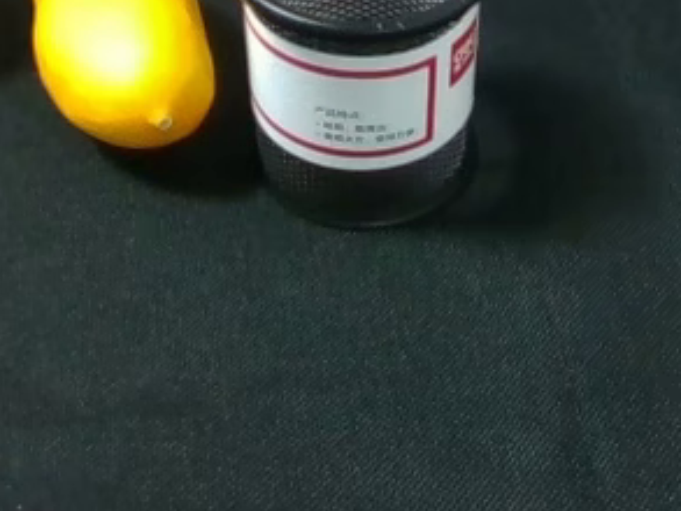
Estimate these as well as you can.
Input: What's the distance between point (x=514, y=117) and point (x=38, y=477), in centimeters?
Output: 22.0 centimeters
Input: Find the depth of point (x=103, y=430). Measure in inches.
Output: 17.6 inches
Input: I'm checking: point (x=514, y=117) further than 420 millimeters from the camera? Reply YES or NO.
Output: YES
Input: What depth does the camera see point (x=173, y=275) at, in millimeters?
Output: 488 millimeters
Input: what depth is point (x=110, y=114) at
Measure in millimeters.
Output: 493 millimeters
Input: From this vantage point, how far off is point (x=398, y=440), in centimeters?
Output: 44.3 centimeters
